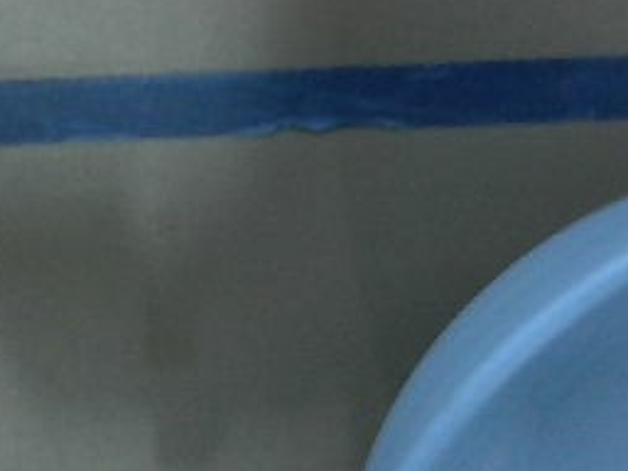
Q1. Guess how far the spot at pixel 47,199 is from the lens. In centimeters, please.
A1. Roughly 18.0 centimeters.

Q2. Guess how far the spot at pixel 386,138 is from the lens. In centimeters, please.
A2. Roughly 18.3 centimeters.

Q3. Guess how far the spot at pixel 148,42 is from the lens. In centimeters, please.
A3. Roughly 17.5 centimeters.

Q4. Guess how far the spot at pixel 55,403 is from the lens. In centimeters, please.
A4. Roughly 19.0 centimeters.

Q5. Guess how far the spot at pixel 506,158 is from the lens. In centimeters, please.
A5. Roughly 18.6 centimeters.

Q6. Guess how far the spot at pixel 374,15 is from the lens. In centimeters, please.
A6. Roughly 17.7 centimeters.

